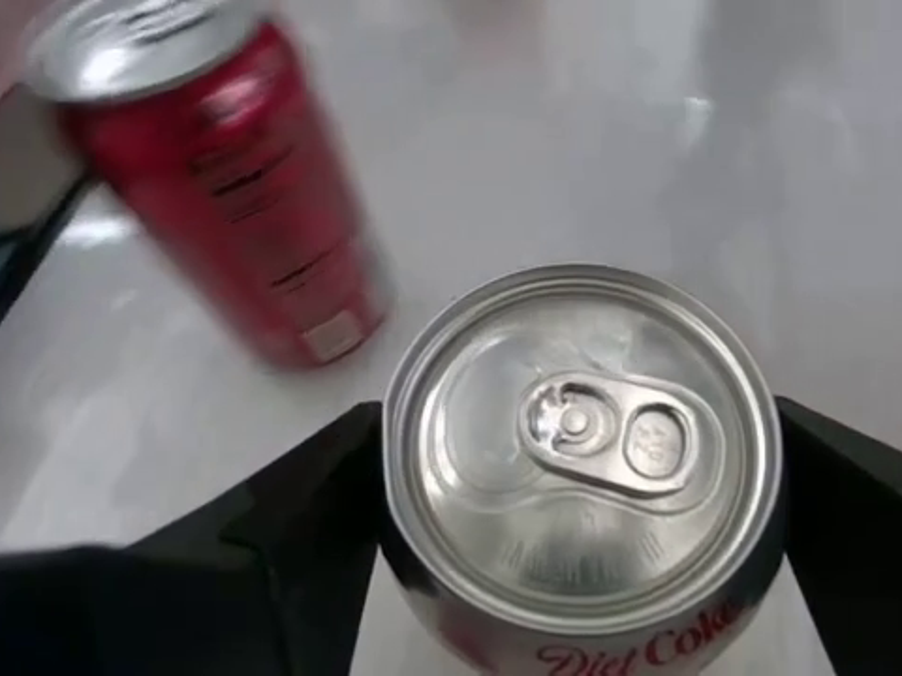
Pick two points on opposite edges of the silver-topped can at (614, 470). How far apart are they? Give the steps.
Physical size: about 5.2 cm
Opposite edges: (384, 470), (782, 470)
Apparent size = 782 - 384 = 398 px
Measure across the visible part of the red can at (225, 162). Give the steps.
Physical size: about 5.4 cm
Opposite edges: (149, 230), (309, 90)
Apparent size = sqrt((309 - 149)^2 + (230 - 90)^2) = 213 px
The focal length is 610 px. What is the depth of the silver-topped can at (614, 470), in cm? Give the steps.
Depth = focal length * physical size / apparent size = 610 * 5.2 / 398 = 8.0 cm
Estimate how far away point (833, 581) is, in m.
0.084
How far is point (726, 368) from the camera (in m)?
0.086
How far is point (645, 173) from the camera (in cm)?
27.1
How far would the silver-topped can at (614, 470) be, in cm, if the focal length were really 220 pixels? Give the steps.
Depth = focal length * physical size / apparent size = 220 * 5.2 / 398 = 2.9 cm
